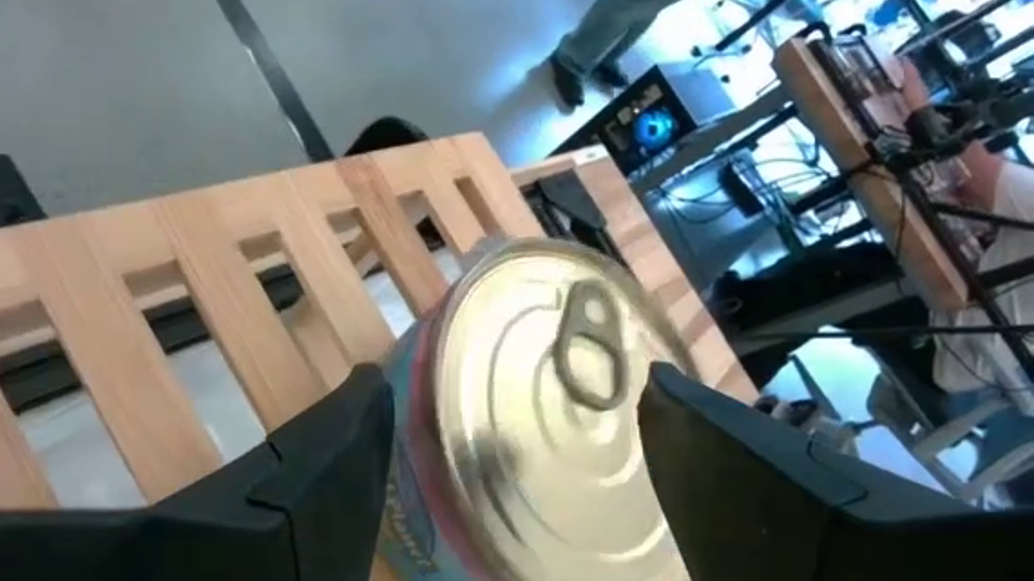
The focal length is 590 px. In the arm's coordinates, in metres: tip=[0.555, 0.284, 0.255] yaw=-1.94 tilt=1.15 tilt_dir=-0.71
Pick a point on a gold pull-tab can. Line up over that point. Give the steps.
Gold pull-tab can: pixel (545, 415)
Where the gripper would land: (513, 395)
Error right in the image ≈ 0.008 m
Error up in the image ≈ -0.002 m
Image right, in the arm's axes = (cos(yaw), sin(yaw)) = (cos(-1.94), sin(-1.94)) = (-0.361, -0.933)
Image up, in the arm's axes = (-sin(yaw), cos(yaw)) = (0.933, -0.361)
Move = error right × image right + error up × image up = 0.008 × (-0.361, -0.933) + (-0.002) × (0.933, -0.361) = (-0.005, -0.007) m
New position = tip + move = (0.555, 0.284) + (-0.005, -0.007) = (0.550, 0.277) m
Distance to move = √((-0.005)² + (-0.007)²) = 0.009 m
Already lined up (within 0.02 m)? 0.009 < 0.02, so yes
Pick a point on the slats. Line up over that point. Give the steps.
Slats: pixel (118, 339)
Where the gripper would land: (513, 395)
Error right in the image ≈ -0.063 m
Error up in the image ≈ 0.013 m
Image right, in the arm's axes = (cos(yaw), sin(yaw)) = (cos(-1.94), sin(-1.94)) = (-0.361, -0.933)
Image up, in the arm's axes = (-sin(yaw), cos(yaw)) = (0.933, -0.361)
Move = error right × image right + error up × image up = -0.063 × (-0.361, -0.933) + 0.013 × (0.933, -0.361) = (0.035, 0.054) m
New position = tip + move = (0.555, 0.284) + (0.035, 0.054) = (0.590, 0.338) m
Distance to move = √(0.035² + 0.054²) = 0.064 m
Already lined up (within 0.02 m)? 0.064 ≥ 0.02, so no
